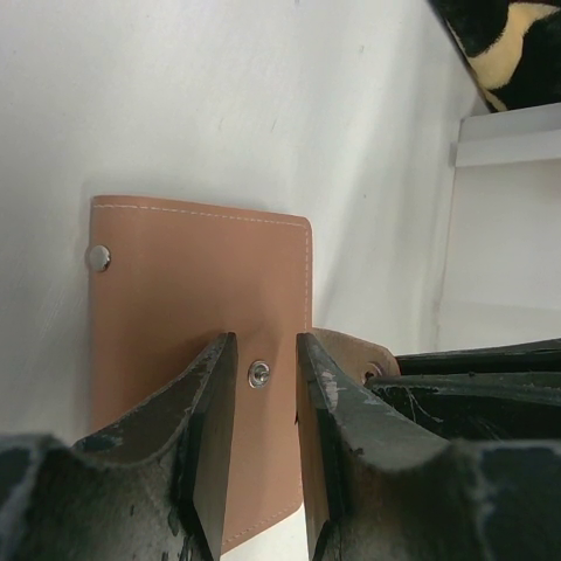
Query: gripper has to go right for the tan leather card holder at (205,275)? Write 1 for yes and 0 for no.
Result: 0
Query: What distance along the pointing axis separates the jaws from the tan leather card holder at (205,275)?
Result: 12 mm.
